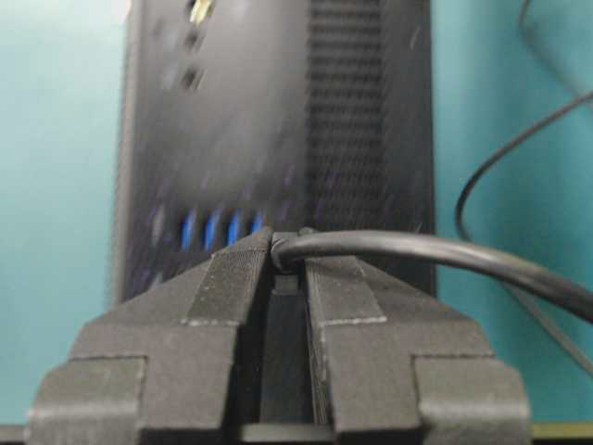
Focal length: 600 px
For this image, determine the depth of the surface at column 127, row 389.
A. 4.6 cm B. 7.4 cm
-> B
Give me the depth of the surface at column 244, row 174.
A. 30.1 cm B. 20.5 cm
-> B
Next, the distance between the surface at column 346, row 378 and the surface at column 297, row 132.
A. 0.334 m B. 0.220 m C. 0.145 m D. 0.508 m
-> C
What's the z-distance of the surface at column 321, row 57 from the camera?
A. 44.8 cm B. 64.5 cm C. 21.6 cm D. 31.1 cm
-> C
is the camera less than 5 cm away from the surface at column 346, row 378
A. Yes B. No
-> B
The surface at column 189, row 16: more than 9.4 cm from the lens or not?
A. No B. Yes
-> B
